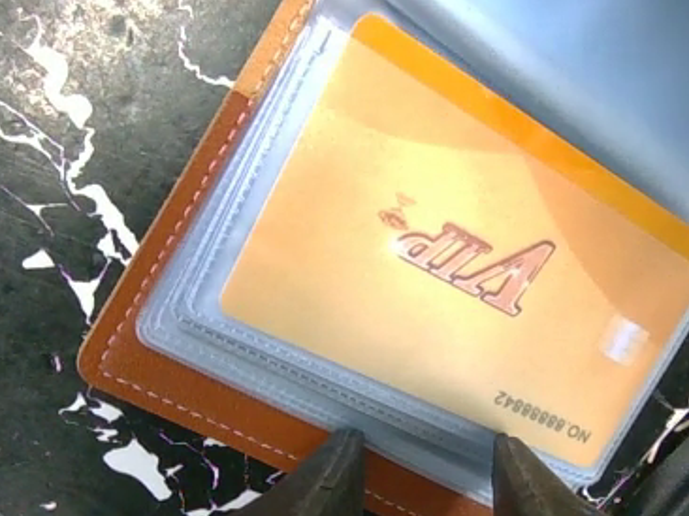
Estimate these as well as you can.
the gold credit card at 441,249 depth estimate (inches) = 5.1
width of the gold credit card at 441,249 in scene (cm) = 5.4
